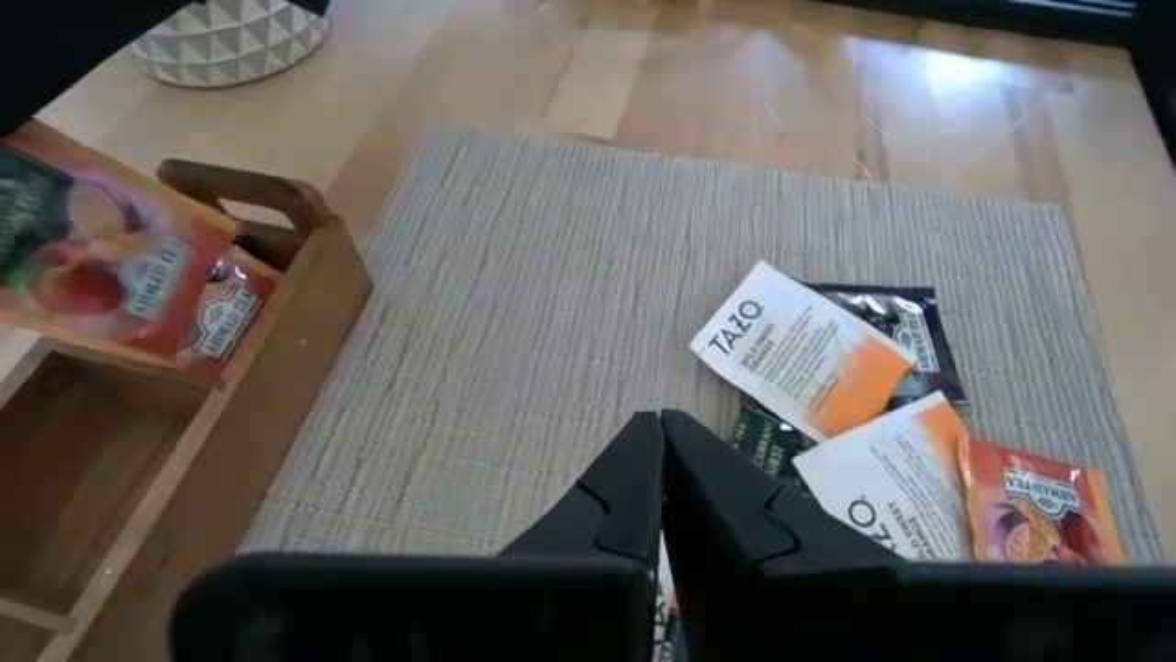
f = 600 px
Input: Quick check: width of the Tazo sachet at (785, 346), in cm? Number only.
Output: 8.1
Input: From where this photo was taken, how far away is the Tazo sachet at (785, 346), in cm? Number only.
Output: 27.2
